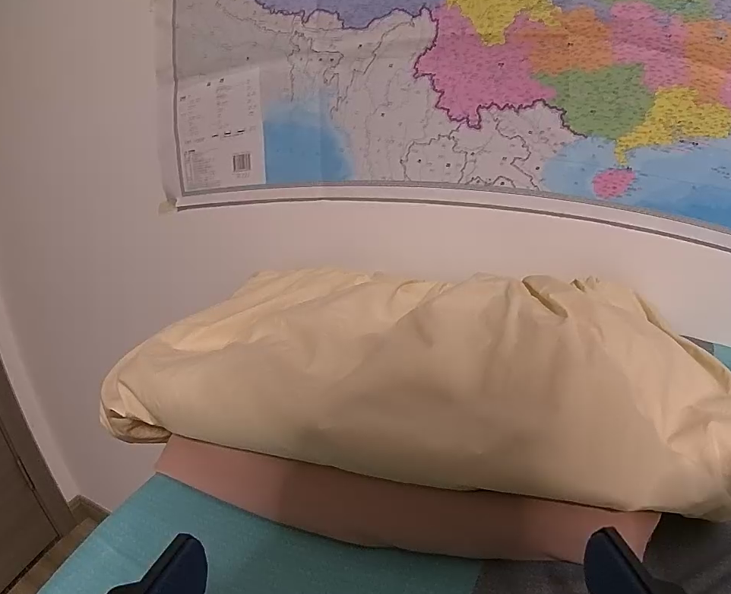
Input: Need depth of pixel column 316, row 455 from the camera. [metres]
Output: 0.234 m
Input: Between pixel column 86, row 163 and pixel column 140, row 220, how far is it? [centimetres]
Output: 16.2 cm
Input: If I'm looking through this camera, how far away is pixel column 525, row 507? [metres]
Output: 0.197 m
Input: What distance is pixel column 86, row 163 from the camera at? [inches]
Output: 24.5 in
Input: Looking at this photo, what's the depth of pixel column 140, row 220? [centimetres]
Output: 60.5 cm
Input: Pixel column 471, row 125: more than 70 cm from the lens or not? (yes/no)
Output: No
